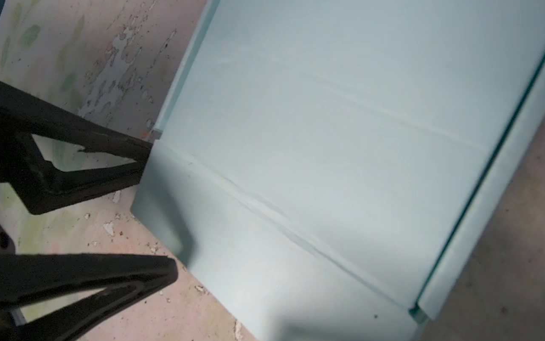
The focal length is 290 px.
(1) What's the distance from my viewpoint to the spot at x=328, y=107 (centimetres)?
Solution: around 10.9 cm
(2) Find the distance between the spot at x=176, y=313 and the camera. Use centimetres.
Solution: around 19.1 cm
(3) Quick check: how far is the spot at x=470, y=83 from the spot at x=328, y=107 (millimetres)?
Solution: around 48 mm
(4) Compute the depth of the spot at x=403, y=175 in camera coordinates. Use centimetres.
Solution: around 8.8 cm
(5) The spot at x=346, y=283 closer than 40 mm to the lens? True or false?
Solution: false
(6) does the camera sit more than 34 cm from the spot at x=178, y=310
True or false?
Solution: false
